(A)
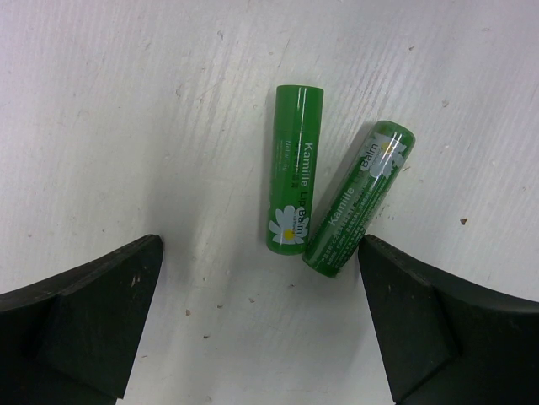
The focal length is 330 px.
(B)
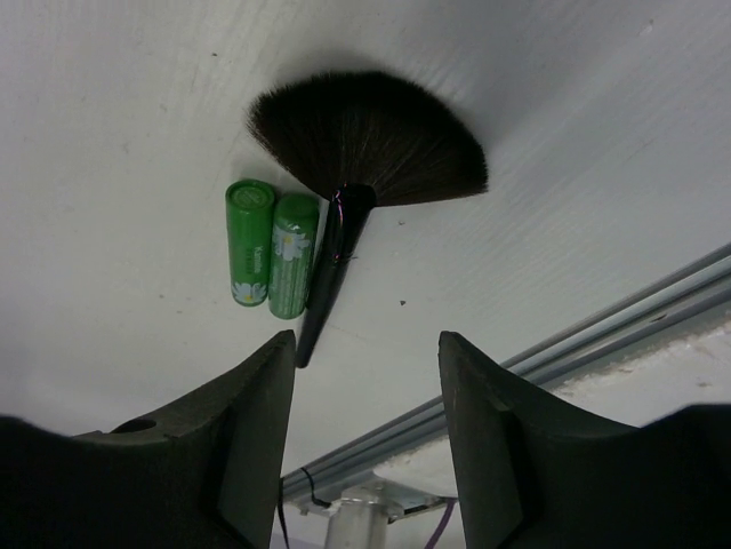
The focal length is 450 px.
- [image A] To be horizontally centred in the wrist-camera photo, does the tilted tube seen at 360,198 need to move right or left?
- Left.
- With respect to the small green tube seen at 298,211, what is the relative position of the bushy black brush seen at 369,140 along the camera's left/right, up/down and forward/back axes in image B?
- Right by 2.8 centimeters / up by 1.9 centimeters / back by 2.9 centimeters.
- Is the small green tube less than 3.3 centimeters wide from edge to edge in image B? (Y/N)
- Y.
